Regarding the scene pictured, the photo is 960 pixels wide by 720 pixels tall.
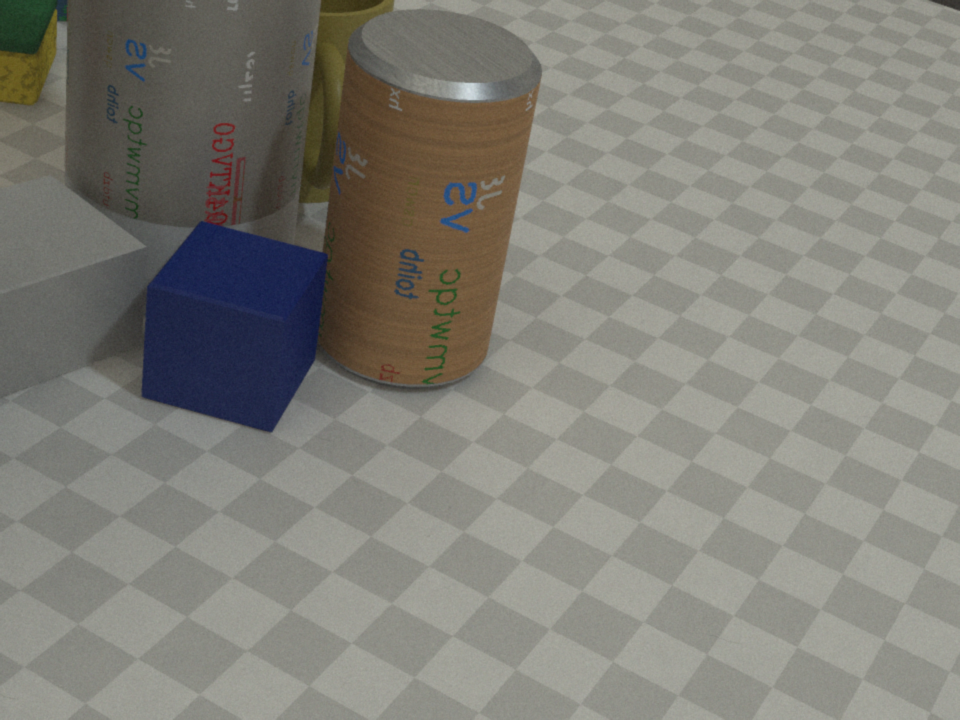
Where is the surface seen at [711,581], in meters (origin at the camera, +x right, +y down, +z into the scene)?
(0.075, 0.072, 0.530)

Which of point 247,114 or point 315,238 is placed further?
point 315,238

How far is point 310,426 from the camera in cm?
56.4

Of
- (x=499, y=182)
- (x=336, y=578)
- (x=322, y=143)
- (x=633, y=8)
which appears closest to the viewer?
(x=336, y=578)

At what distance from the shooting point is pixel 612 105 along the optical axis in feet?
2.699

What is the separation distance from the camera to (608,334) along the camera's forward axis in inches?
25.34

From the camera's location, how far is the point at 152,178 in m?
0.571

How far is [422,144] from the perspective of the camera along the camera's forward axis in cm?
53.2

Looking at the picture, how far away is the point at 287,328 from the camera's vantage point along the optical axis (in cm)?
53.7

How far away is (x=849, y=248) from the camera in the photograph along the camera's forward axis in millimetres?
736

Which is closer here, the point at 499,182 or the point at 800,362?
the point at 499,182

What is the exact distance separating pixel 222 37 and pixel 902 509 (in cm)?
28.8

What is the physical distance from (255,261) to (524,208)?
7.53 inches

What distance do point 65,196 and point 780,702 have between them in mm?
301

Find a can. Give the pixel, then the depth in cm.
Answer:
[423, 194], 54.2 cm

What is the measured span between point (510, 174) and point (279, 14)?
0.311 feet

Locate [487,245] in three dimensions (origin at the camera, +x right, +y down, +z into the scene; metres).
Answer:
(0.003, -0.040, 0.564)

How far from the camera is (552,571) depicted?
521 mm
